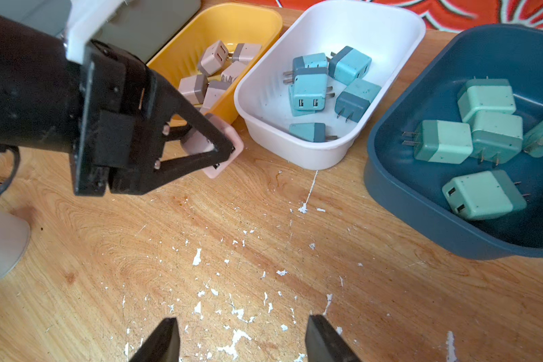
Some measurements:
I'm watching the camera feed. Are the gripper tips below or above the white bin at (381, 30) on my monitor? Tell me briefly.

In the shot, the gripper tips are below the white bin at (381, 30).

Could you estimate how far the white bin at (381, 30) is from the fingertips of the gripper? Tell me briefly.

16.9 inches in a straight line.

